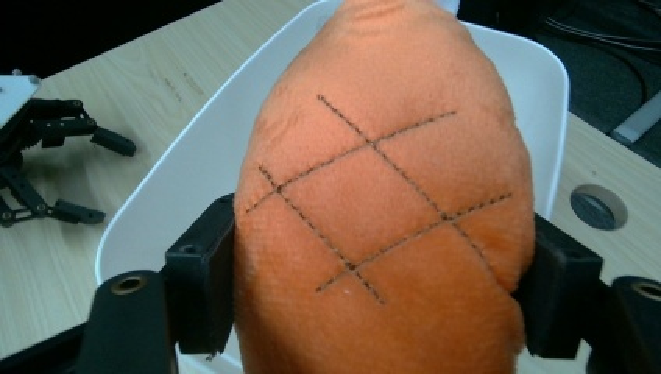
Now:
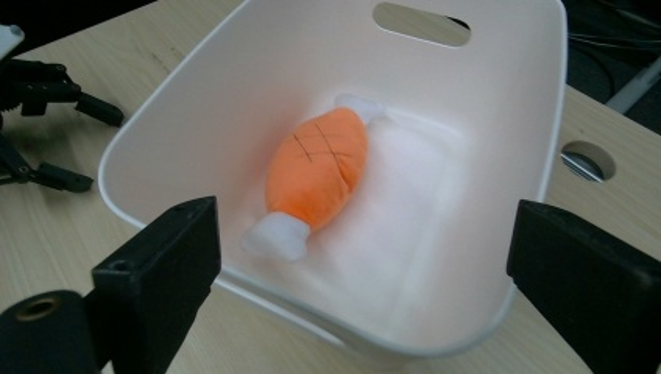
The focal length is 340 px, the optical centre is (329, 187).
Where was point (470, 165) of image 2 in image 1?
hidden
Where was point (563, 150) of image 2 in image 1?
[574, 192]
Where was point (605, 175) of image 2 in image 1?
[617, 222]
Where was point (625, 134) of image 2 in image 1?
[641, 178]
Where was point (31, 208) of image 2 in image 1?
[49, 238]
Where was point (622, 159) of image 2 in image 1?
[635, 206]
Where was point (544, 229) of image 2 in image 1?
on the gripper
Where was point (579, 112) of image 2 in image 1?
[592, 152]
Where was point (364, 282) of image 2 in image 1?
hidden
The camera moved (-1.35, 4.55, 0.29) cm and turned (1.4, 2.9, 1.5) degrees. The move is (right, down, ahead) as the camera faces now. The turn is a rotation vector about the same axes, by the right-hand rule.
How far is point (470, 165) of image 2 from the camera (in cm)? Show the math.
In image 1: hidden, so can't triangulate
Depth ≈ 31.4 cm
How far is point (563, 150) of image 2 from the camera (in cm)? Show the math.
In image 1: (574, 192)
Lens distortion: small
With the camera's turn undone = (574, 192) rotated by (-1.4, -2.9, -1.5) degrees = (549, 194)
Shift in y = 194 − 150 = 44 px
Pixels from centre = 194 − 187 = 7 px
Depth = (focal length × move down − pixels from centre × move ahead) ÷ shift = (340 × 4.55 − 7 × 0.29) ÷ 44 = (1547 − 2.03) ÷ 44 = 1544.97 ÷ 44 = 35.1 cm
